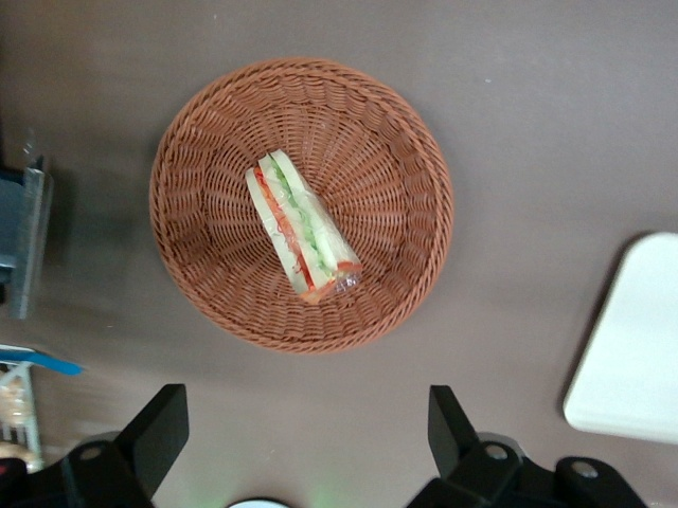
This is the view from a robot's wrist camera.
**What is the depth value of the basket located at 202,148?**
It's about 40.4 cm away.

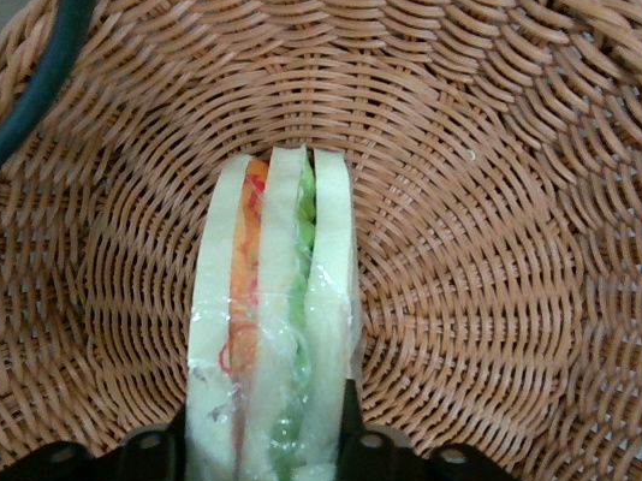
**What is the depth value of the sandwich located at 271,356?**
It's about 12.4 cm away.

